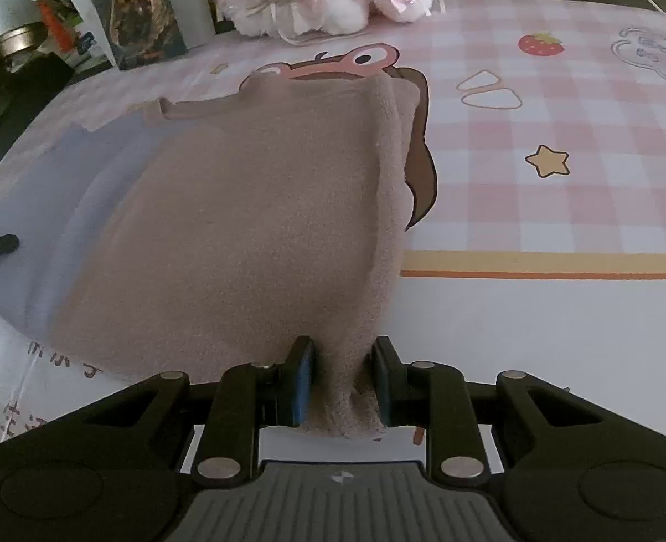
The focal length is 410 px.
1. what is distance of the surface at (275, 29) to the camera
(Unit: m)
0.345 metres
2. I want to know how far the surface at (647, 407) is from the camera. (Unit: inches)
4.8 inches
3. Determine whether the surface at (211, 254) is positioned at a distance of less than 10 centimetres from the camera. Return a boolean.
false
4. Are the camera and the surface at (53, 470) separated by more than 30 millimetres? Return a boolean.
true
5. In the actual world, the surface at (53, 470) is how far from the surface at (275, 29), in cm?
39.5 centimetres
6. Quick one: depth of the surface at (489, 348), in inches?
6.2 inches
